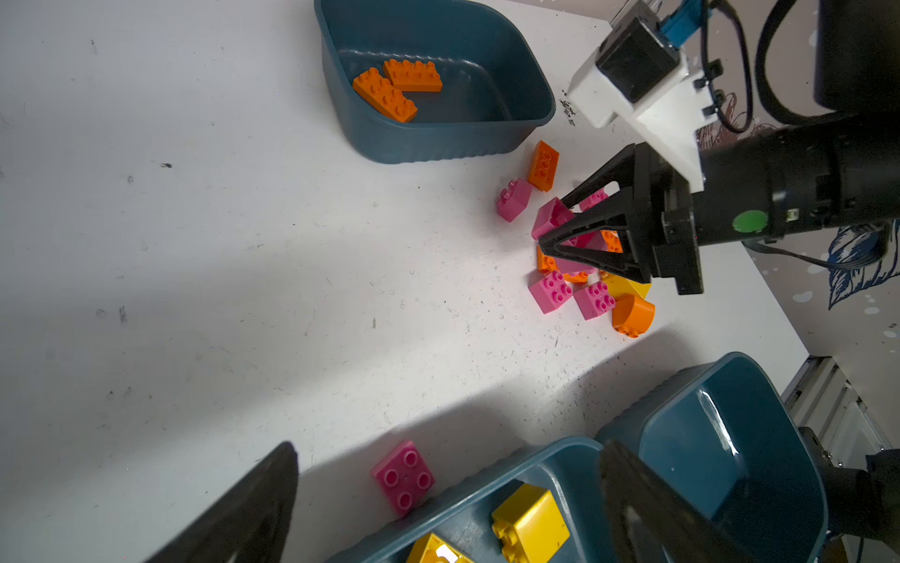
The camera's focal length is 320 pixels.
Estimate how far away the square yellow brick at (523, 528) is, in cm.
23.3
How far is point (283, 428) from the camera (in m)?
0.213
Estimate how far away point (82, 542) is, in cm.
16.4
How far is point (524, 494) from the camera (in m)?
0.246
